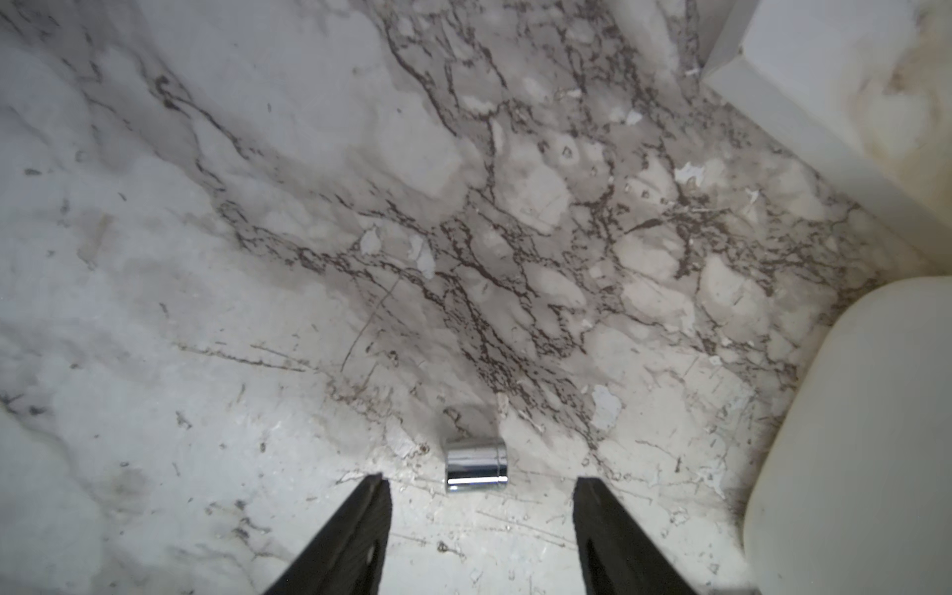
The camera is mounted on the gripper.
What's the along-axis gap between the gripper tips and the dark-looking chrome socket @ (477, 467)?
0.014 m
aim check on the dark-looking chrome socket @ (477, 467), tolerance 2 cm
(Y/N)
Y
